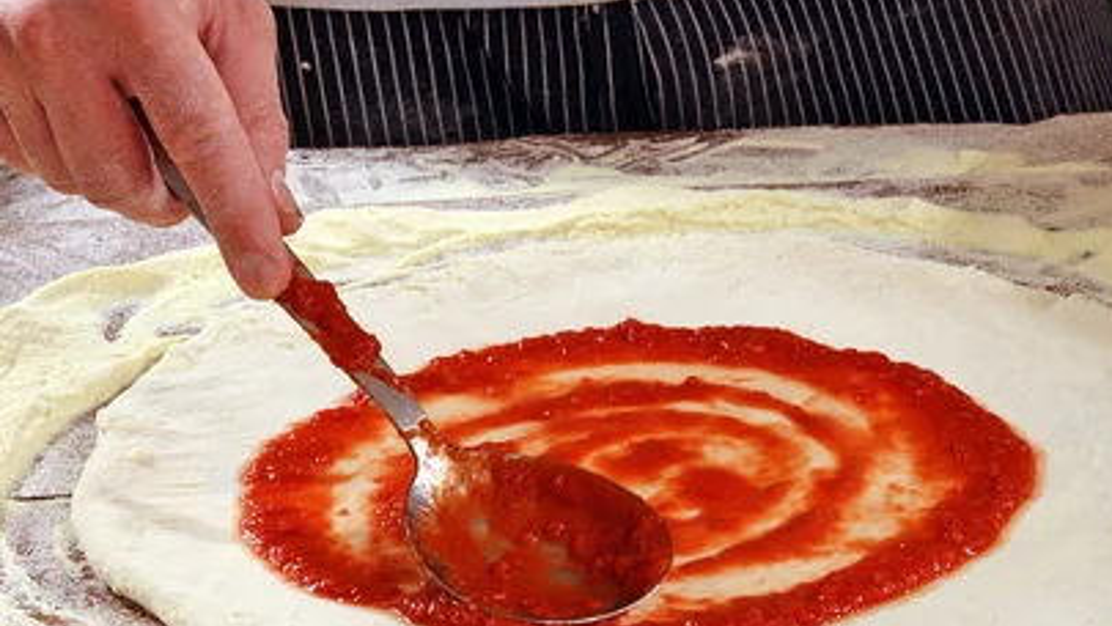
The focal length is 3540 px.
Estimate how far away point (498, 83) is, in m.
1.447
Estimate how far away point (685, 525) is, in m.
1.119
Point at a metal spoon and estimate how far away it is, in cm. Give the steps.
Pixel: (484, 492)
Edge pixels: (133, 108), (627, 608)
Size in the image = √((627 - 133)² + (608 - 108)²) = 703 px
Physical size ≈ 22.0 cm
Distance = focal length × physical size / size in the image = 3540 × 22.0 / 703 = 110.8 cm
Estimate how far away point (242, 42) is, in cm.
112.7
